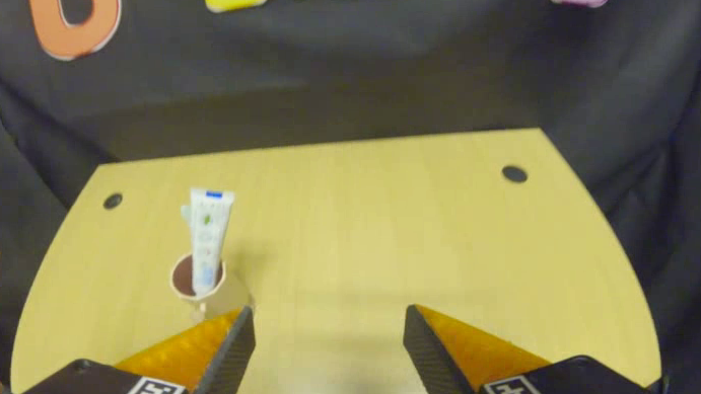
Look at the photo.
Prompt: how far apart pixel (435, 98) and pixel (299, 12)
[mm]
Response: approx 306 millimetres

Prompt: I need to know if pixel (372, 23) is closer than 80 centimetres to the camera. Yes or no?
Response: yes

